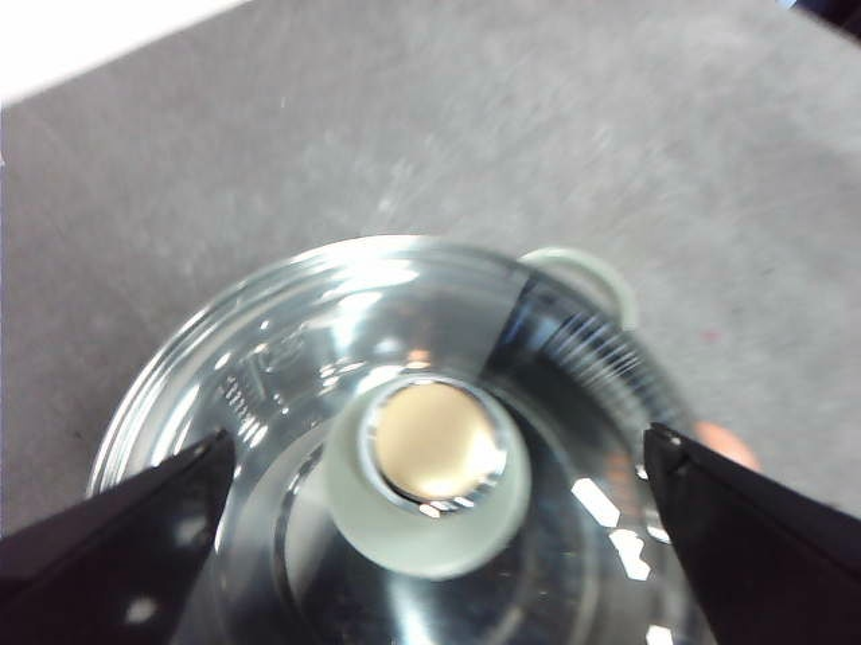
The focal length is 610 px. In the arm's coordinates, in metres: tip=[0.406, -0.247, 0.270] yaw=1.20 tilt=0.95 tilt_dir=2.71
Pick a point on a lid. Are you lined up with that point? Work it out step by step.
Lid: at (437, 413)
Where the gripper would land if lowered straight down: (422, 538)
Offset right in the image ≈ 0.003 m
Offset up in the image ≈ 0.036 m
Image right, in the arm's axes = (cos(yaw), sin(yaw)) = (cos(1.20), sin(1.20)) = (0.362, 0.932)
Image up, in the arm's axes = (-sin(yaw), cos(yaw)) = (-0.932, 0.362)
Move = offset right × image right + offset up × image up = 0.003 × (0.362, 0.932) + 0.036 × (-0.932, 0.362) = (-0.032, 0.016) m
New position = tip + move = (0.406, -0.247) + (-0.032, 0.016) = (0.374, -0.231) m
Length of the move = √((-0.032)² + 0.016²) = 0.036 m
Lined up (within 0.02 m)? 0.036 ≥ 0.02, so no
